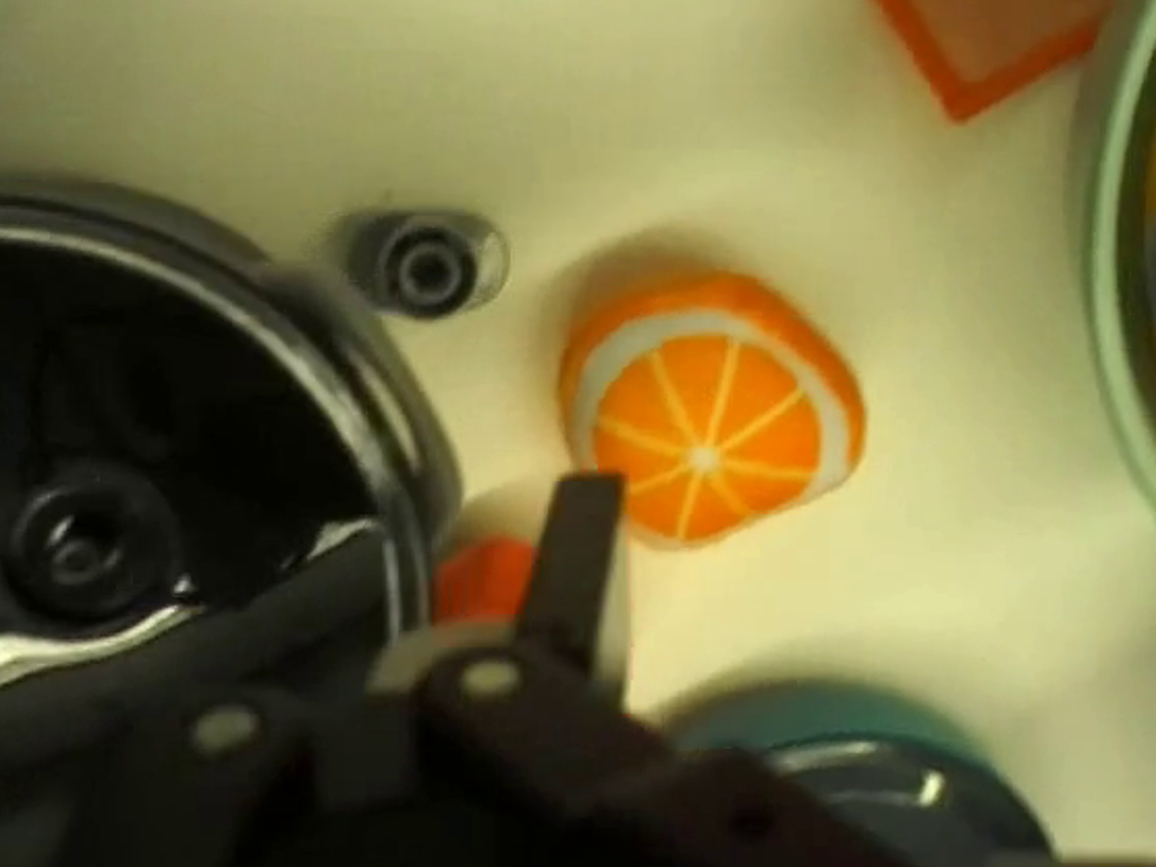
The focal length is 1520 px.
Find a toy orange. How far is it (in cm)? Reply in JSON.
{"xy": [706, 386], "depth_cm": 27.9}
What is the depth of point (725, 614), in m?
0.339
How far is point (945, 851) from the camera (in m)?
0.326
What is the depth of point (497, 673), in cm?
11.6
